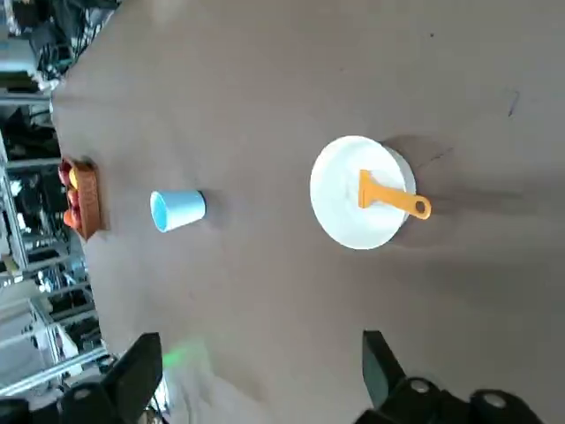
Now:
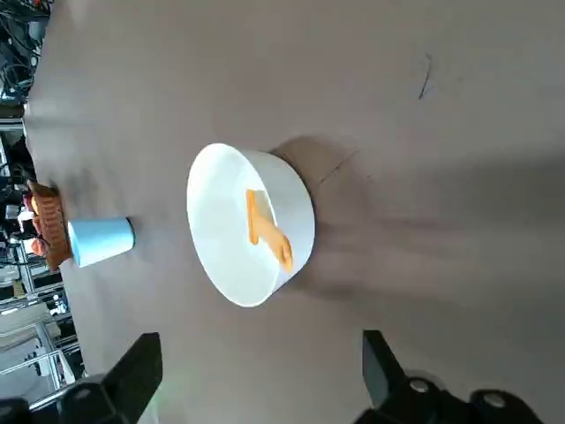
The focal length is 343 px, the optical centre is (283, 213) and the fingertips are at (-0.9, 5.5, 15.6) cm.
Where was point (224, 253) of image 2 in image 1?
[334, 215]
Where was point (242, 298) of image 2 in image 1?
[356, 243]
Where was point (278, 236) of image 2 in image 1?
[413, 197]
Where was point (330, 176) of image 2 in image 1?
[431, 162]
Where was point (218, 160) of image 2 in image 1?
[342, 147]
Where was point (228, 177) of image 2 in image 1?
[343, 159]
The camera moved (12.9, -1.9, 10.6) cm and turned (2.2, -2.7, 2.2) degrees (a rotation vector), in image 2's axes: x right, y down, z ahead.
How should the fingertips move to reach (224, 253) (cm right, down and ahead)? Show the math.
In image 1: (334, 215)
Lens distortion: small
With the camera's turn undone = (334, 215) rotated by (-2.2, 2.7, -2.2) degrees = (351, 226)
Shift in x = 351 - 224 = 127 px
Pixels from centre = 351 - 283 = 68 px
Depth = (focal length * move right - pixels from centre * move ahead) / shift = (343 * 12.9 - 68 * 10.6) / 127 = (4424.7 - 720.8) / 127 = 3703.9 / 127 = 29.2 cm
Right of the camera = (x - centre x) * depth / focal length = (224 - 283) * 29.2 / 343 = -5.0 cm
Down from the camera = (y - centre y) * depth / focal length = (253 - 213) * 29.2 / 343 = 3.4 cm
From the fingertips = (right, down, depth) - fingertips = (-5.0, 3.4, 29.2) - (-0.9, 5.5, 15.6) = (-4.1, -2.1, 13.6) cm
Between the fingers? no
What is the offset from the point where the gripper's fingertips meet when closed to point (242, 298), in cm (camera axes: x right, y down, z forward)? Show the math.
In image 1: (356, 243)
Lens distortion: small
With the camera's turn undone = (356, 243) rotated by (-2.2, 2.7, -2.2) degrees = (375, 254)
Shift in x = 375 - 242 = 133 px
Pixels from centre = 375 - 283 = 92 px
Depth = (focal length * move right - pixels from centre * move ahead) / shift = (343 * 12.9 - 92 * 10.6) / 133 = (4424.7 - 975.2) / 133 = 3449.5 / 133 = 25.9 cm
Right of the camera = (x - centre x) * depth / focal length = (242 - 283) * 25.9 / 343 = -3.1 cm
Down from the camera = (y - centre y) * depth / focal length = (298 - 213) * 25.9 / 343 = 6.4 cm
From the fingertips = (right, down, depth) - fingertips = (-3.1, 6.4, 25.9) - (-0.9, 5.5, 15.6) = (-2.2, 0.9, 10.3) cm
Between the fingers? no
